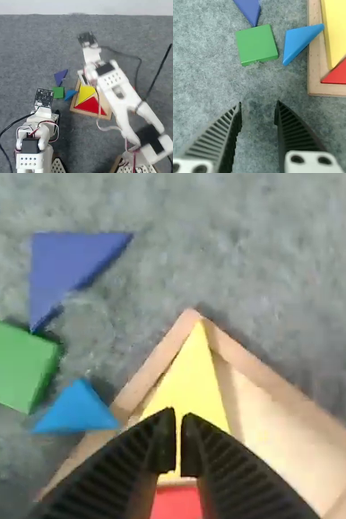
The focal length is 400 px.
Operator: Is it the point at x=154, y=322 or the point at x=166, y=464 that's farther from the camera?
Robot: point at x=154, y=322
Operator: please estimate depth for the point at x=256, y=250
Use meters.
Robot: 0.195
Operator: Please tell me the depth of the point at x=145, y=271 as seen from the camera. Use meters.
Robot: 0.201
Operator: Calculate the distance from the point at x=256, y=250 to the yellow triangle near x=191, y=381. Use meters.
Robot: 0.071
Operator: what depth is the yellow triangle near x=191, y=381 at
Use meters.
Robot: 0.185
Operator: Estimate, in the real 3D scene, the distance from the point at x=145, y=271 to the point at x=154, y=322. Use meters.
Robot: 0.026
